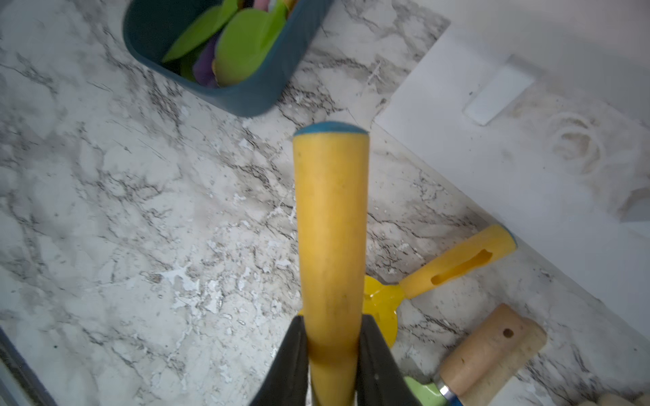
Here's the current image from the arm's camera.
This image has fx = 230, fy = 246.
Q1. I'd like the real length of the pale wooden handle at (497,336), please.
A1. 7.8 centimeters

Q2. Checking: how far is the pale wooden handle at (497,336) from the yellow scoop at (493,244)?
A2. 6.6 centimeters

